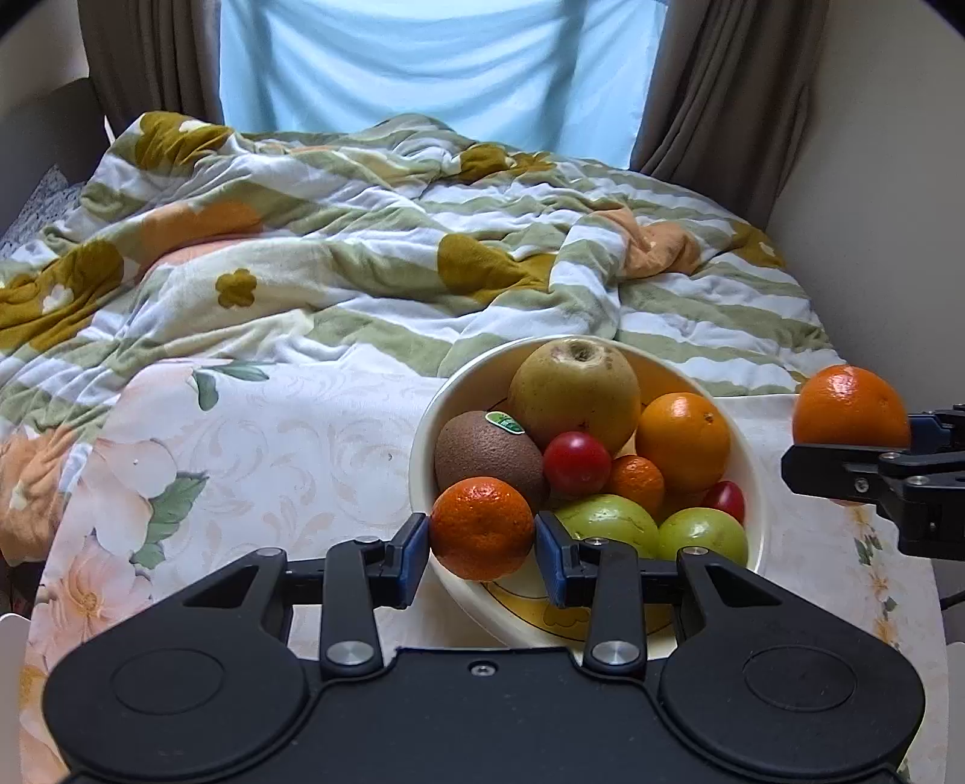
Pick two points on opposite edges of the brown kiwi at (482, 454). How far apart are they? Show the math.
Real size ~ 5.2 cm
Endpoints: (436, 445), (542, 466)
Size in pixels = sqrt((542 - 436)**2 + (466 - 445)**2) = 108 px
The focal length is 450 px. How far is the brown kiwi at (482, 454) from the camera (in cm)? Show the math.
Depth = focal length * real size / size in pixels = 450 * 5.2 / 108 = 21.7 cm
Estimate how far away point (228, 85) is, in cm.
91.7
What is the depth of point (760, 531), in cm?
20.8
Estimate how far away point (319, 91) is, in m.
1.035
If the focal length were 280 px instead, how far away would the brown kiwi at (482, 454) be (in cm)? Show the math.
Depth = focal length * real size / size in pixels = 280 * 5.2 / 108 = 13.5 cm
